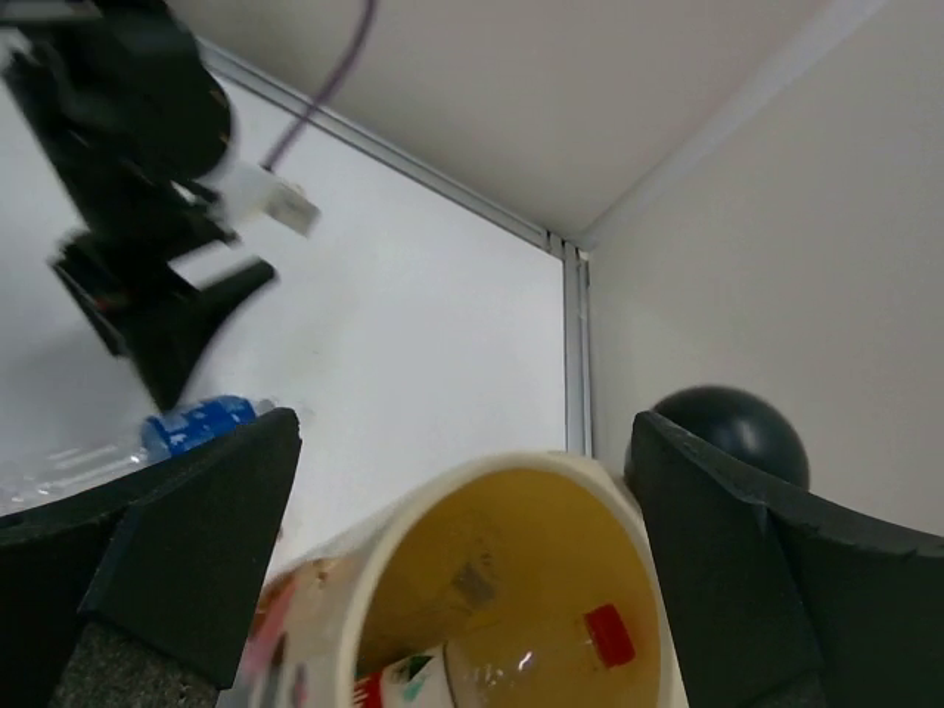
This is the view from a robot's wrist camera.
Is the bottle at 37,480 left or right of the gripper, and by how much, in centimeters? left: 30.7 centimeters
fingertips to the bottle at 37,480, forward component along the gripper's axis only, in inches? 4.1 inches
